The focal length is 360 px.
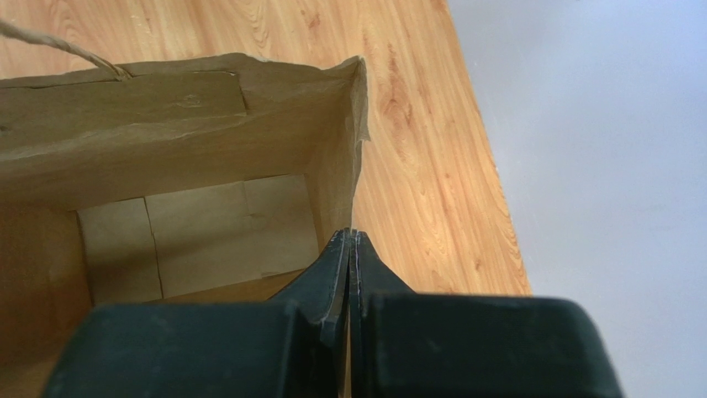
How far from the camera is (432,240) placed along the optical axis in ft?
1.774

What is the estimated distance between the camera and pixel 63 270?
0.338m

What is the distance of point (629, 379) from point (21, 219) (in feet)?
2.325

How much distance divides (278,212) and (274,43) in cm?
24.2

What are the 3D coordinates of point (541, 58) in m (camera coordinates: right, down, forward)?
(0.254, -0.184, 0.467)

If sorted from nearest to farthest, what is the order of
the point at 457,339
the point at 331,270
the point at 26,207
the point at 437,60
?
the point at 457,339, the point at 331,270, the point at 26,207, the point at 437,60

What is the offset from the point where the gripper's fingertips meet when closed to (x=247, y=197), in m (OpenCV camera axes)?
(-0.114, -0.017, 0.251)

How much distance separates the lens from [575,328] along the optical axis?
32 millimetres

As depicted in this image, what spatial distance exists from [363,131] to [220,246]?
0.984ft

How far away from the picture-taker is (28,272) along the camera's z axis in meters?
0.292

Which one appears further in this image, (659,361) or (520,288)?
(520,288)

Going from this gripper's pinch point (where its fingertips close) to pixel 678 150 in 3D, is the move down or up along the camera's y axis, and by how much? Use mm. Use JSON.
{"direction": "up", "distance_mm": 65}

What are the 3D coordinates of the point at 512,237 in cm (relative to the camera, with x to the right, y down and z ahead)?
(27.3, 6.7, 59.2)

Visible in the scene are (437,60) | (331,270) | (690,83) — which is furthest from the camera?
(437,60)

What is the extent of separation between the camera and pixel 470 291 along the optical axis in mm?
555

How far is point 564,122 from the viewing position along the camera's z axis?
46.3 centimetres

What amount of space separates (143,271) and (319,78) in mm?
328

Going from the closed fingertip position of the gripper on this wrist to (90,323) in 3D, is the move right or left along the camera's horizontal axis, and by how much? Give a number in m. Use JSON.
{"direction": "left", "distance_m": 0.024}

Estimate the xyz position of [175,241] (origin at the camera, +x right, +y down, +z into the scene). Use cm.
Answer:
(-19.1, 4.9, 39.1)

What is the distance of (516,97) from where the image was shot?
520 millimetres

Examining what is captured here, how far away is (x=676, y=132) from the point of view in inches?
14.03

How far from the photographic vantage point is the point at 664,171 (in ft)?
1.227

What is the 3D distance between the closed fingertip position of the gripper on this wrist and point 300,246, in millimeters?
274

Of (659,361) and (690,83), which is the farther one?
(659,361)

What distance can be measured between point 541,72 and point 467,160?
0.163 meters

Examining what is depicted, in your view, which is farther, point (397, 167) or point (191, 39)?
point (397, 167)

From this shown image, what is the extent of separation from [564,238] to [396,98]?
0.320 m
